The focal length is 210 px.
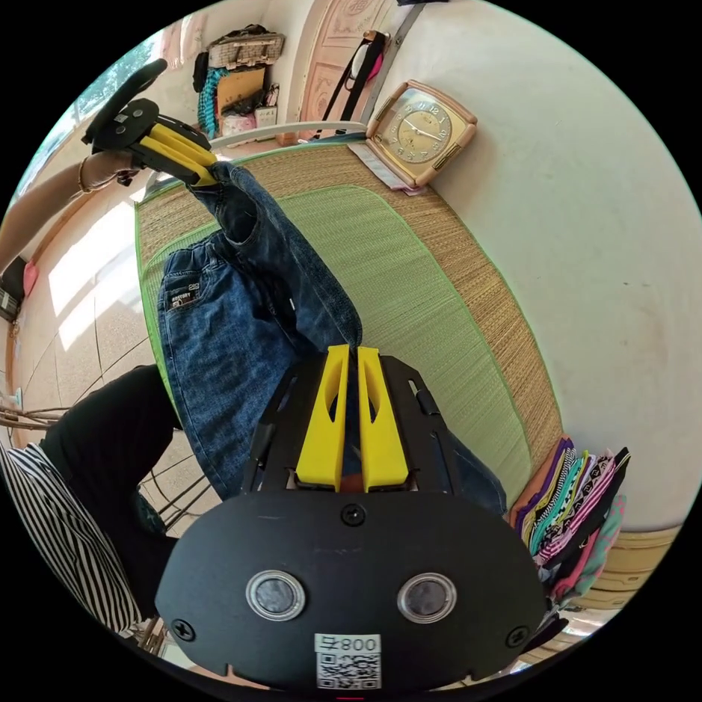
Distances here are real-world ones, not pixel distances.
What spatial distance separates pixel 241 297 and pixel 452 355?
50.6 cm

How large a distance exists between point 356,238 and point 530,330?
0.709 m

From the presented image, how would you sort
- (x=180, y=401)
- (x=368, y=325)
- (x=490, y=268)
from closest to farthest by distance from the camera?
(x=180, y=401) → (x=368, y=325) → (x=490, y=268)

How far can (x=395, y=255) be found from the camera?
20.70 inches

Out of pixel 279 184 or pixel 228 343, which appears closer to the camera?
pixel 228 343

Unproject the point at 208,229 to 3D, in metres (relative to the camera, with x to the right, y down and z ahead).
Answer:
(-0.361, -0.308, 0.411)

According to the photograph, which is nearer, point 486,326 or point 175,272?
point 175,272

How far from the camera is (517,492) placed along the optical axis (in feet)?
1.557

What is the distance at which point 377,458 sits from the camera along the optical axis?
0.212 ft

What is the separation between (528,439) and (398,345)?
58.9 centimetres

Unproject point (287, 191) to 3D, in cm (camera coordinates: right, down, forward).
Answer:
(-18.7, -46.7, 49.5)

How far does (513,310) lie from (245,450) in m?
0.892

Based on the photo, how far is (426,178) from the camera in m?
0.566

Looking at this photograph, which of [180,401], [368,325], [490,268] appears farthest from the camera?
[490,268]

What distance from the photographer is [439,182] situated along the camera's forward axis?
611mm

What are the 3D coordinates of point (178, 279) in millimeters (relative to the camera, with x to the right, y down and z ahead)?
(-369, -153, 345)

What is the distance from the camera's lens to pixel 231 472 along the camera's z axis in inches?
12.53

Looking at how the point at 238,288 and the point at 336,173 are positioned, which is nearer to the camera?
the point at 238,288

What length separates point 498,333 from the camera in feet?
1.860

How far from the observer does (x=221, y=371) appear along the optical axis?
1.155 feet

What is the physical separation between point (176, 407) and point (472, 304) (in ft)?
2.573

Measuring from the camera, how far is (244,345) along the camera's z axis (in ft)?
1.229

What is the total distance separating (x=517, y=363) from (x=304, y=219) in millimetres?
785
